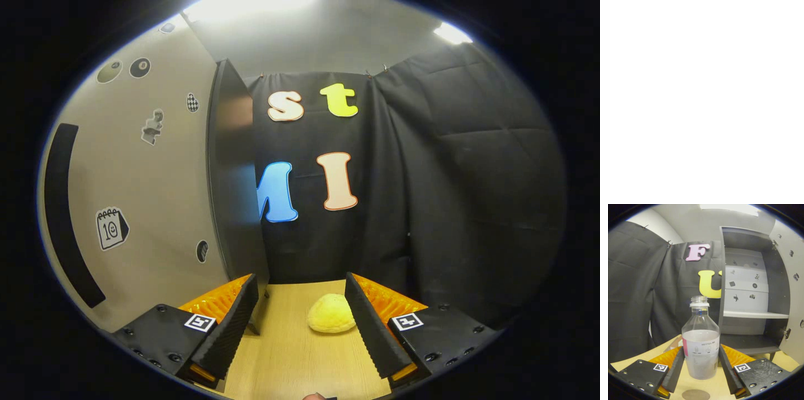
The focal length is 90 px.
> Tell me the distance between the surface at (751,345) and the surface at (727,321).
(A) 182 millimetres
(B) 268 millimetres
(B)
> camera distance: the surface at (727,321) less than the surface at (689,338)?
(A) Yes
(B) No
(B)
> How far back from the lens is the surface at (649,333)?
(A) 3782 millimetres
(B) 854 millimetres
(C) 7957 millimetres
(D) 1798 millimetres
(B)
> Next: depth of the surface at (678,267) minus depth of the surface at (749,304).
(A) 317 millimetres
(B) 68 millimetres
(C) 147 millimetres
(A)
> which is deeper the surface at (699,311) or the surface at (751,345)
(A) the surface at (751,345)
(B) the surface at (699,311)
(A)
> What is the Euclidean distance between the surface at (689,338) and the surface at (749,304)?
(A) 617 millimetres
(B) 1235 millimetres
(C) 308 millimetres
(A)
